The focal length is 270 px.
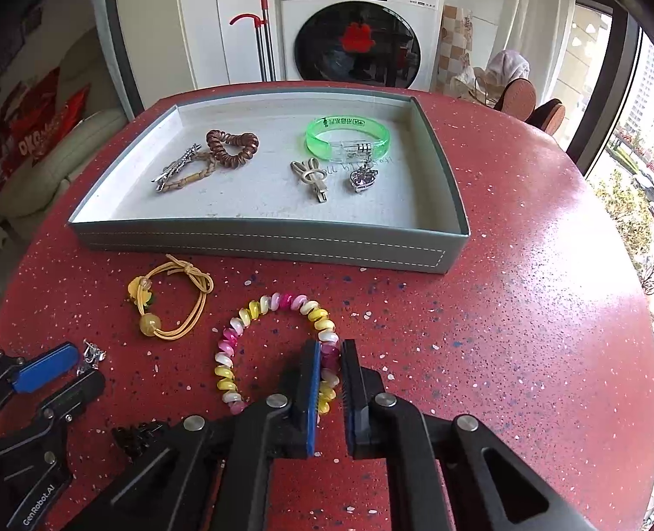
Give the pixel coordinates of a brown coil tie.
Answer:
(232, 146)

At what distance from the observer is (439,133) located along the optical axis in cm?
26.7

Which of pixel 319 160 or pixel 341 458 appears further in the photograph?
pixel 319 160

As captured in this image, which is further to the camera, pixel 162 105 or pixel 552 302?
pixel 162 105

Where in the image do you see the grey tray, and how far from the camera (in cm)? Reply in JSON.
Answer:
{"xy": [265, 241], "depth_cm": 14.5}

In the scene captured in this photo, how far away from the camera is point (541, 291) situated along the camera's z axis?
14.8 cm

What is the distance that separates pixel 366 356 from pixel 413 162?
0.566 feet

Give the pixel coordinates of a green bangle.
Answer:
[347,133]

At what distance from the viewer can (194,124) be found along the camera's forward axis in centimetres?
28.3

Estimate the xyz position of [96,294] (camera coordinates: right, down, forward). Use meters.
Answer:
(-0.176, 0.018, 0.148)

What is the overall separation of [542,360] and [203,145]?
1.140 feet

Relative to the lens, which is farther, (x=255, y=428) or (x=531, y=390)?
(x=531, y=390)

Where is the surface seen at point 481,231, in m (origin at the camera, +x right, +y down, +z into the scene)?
(0.117, -0.028, 0.179)

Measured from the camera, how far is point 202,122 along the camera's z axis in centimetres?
28.1

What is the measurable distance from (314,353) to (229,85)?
0.482 meters

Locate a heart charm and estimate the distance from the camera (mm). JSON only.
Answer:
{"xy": [361, 175], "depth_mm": 195}

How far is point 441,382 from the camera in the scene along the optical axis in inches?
4.70

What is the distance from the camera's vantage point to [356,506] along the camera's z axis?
8.5cm

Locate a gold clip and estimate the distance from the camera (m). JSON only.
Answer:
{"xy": [311, 177], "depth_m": 0.195}

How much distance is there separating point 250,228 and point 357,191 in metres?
0.087

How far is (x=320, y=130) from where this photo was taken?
0.781 ft

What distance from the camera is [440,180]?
172 millimetres
